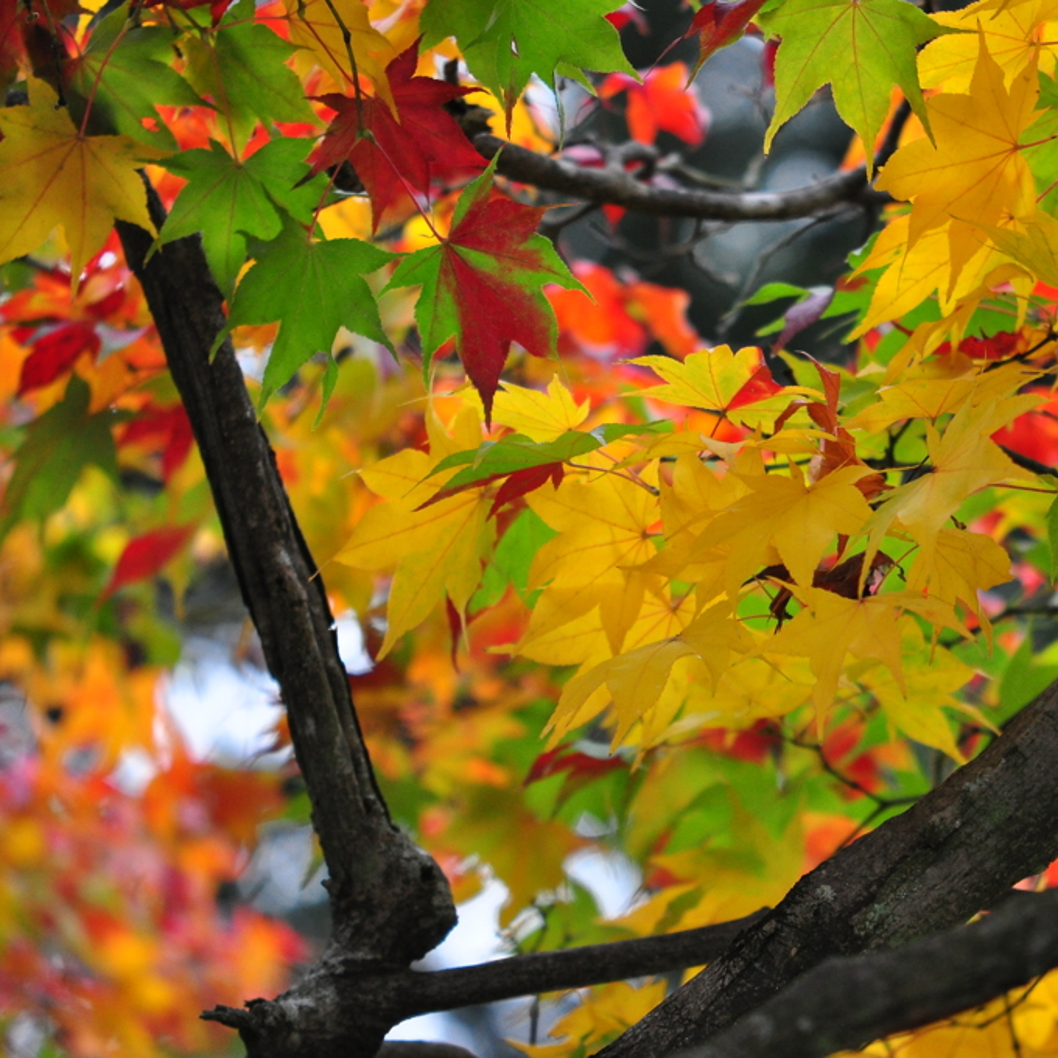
Prompt: What width must the gripper clear to close on the knot on branch? I need it in millimetres.
Response: approximately 54 mm

Prompt: Is the breadth of the maple leaf at (487, 283) smaller than 34 mm?
Response: no

Prompt: Grasp planning: width of the green maple leaf at (308, 296)? I need it in millimetres.
Response: approximately 62 mm

Prompt: If I'm looking through this camera, how far away is the yellow maple leaf at (968, 154)? I need it in millimetres.
Response: approximately 457 mm

Prompt: At what distance from the camera does the green maple leaf at (308, 296) appear? I need it in millimetres.
Response: approximately 510 mm

